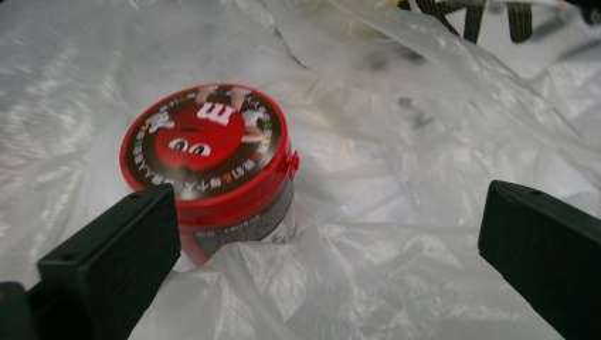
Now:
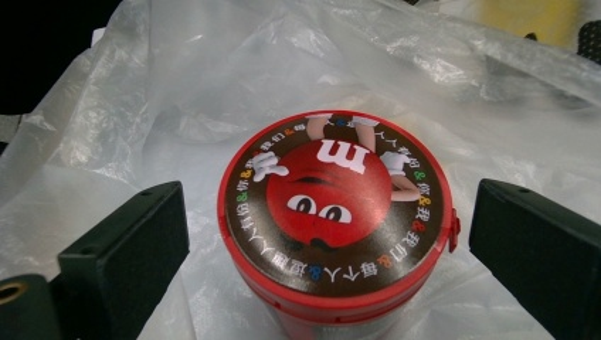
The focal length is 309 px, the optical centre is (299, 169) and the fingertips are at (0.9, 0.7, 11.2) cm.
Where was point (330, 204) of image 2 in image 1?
[197, 144]
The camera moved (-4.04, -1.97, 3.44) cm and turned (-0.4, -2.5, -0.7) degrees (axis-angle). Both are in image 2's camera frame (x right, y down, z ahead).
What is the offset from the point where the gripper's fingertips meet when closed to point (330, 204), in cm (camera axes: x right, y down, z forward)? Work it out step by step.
Same point in image 1: (197, 144)
Lens distortion: small
Without the rotation = (197, 144) rotated by (0.4, 2.5, 0.7) degrees = (212, 141)
Parallax in x = 212 − 330 = -118 px
Pixels from centre = 212 − 299 = -87 px
Depth = (focal length × move right − pixels from centre × move ahead) / parallax = (309 × (-4.04) − (-87) × 3.44) / (-118) = (-1248.36 − (-299.28)) / (-118) = -949.08 / (-118) = 8.0 cm
Right of the camera = (x − centre x) × depth / focal length = (330 − 299) × 8.0 / 309 = 0.8 cm
Down from the camera = (y − centre y) × depth / focal length = (204 − 169) × 8.0 / 309 = 0.9 cm
Offset = (right, down, depth) − fingertips = (0.8, 0.9, 8.0) − (0.9, 0.7, 11.2) = (-0.1, 0.2, -3.2) cm
Is that point where the fingertips would close? maybe
